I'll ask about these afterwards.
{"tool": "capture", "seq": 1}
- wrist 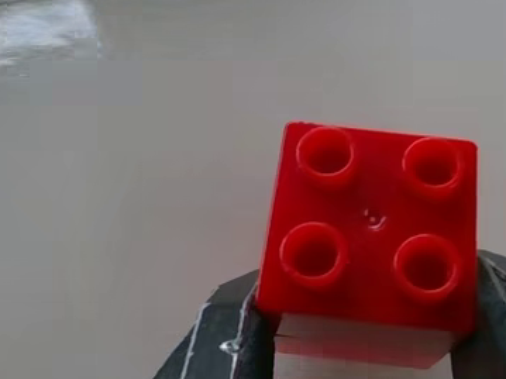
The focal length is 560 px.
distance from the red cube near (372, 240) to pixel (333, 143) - 17 mm.
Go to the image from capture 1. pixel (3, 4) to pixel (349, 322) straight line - 139 mm.
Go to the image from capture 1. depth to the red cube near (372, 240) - 80 mm.
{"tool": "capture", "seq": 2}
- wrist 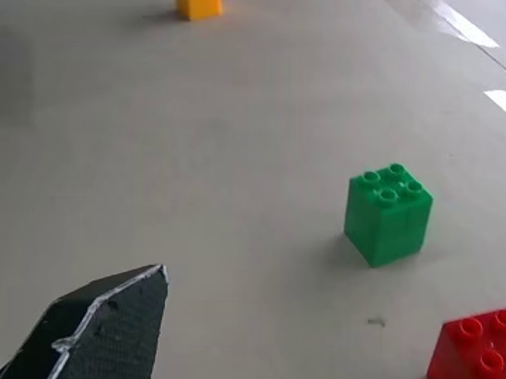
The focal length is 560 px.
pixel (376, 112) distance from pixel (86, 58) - 228 mm.
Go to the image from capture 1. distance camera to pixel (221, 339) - 70 mm.
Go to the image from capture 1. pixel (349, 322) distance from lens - 77 mm.
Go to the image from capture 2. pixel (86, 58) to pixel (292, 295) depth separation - 187 mm.
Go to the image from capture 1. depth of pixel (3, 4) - 165 mm.
